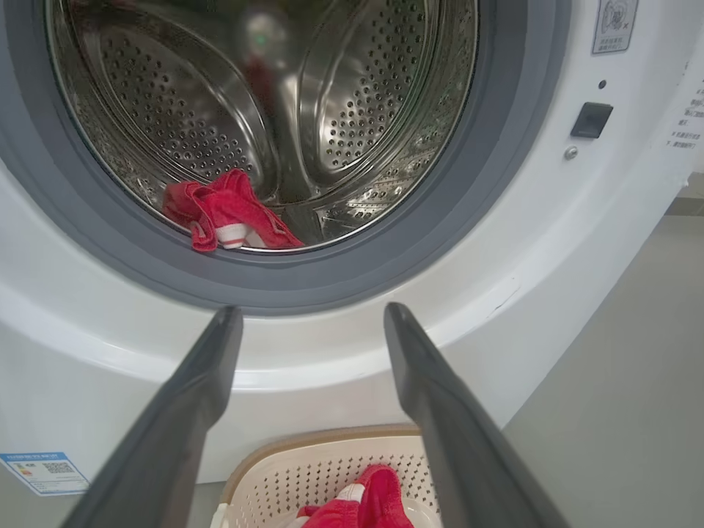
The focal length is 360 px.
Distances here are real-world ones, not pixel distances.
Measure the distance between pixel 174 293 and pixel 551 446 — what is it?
63.0 centimetres

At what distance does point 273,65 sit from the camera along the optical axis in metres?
0.516

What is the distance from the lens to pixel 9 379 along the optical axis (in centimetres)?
26.0

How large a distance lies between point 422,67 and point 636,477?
0.713 m

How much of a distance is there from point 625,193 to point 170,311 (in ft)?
1.199

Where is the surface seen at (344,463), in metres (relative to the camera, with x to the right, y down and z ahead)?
(-0.009, 0.245, 0.424)

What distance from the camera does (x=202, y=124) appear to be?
0.545m

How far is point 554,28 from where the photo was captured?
0.219m

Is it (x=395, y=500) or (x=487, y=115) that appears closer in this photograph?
(x=487, y=115)

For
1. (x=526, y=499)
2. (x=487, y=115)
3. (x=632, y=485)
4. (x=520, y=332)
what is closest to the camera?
(x=526, y=499)

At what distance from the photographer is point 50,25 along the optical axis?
202mm

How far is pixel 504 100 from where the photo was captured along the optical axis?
247 mm

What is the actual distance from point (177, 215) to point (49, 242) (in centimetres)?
11.3

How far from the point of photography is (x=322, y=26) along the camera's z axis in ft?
1.600

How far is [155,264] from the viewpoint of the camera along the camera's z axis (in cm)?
25.5

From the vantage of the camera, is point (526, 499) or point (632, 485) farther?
point (632, 485)

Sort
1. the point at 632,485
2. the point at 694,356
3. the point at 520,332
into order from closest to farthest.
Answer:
the point at 520,332, the point at 632,485, the point at 694,356

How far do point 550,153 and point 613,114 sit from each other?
46 millimetres

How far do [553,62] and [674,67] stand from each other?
79mm

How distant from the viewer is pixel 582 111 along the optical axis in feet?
0.844

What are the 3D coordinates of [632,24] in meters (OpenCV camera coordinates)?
(0.170, -0.145, 0.230)

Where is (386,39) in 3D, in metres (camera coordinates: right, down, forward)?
(0.047, -0.313, 0.513)

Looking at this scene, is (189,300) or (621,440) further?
(621,440)
